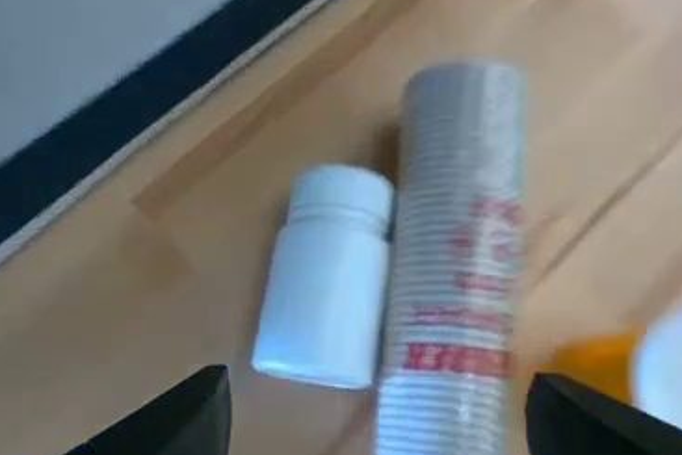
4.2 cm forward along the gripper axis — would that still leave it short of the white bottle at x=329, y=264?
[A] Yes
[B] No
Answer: [A]
